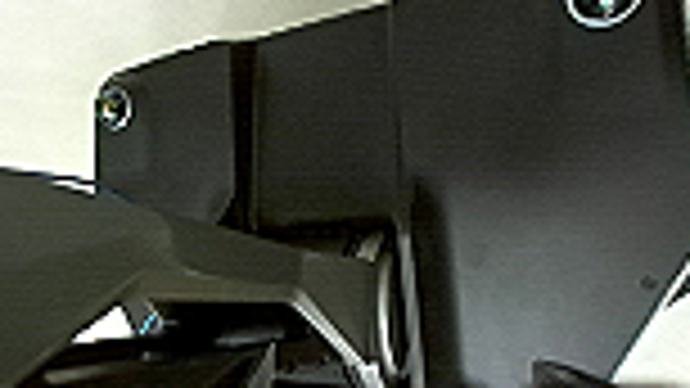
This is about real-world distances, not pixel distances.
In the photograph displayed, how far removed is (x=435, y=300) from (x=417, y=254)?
4.2 centimetres

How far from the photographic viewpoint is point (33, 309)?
0.429ft

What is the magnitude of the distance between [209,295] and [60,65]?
3.212ft

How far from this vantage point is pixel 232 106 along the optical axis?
460mm

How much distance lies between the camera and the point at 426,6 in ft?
1.232

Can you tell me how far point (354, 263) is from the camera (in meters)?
0.298

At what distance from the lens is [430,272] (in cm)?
36.0

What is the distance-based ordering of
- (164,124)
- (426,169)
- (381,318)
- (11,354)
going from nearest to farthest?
(11,354), (381,318), (426,169), (164,124)

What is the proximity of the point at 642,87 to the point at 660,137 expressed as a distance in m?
0.041

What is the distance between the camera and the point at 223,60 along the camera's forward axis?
1.530 ft

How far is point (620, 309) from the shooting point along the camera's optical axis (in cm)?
32.8

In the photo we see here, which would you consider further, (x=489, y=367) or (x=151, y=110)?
(x=151, y=110)

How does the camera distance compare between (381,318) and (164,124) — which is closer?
(381,318)

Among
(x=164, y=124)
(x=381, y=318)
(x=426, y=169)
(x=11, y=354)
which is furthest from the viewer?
(x=164, y=124)

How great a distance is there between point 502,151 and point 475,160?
2.4 cm

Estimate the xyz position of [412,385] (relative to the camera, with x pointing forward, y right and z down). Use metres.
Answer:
(0.351, 0.058, 0.165)

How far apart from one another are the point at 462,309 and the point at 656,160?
0.193m

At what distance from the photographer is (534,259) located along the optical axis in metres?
0.346

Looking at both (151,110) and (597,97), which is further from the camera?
(151,110)

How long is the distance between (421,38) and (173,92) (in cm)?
30.2

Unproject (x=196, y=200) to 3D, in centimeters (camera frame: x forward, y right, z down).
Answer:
(46.9, -17.1, 0.8)

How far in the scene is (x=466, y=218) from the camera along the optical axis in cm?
35.8

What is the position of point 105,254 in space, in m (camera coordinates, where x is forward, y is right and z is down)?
(0.156, -0.092, 0.023)
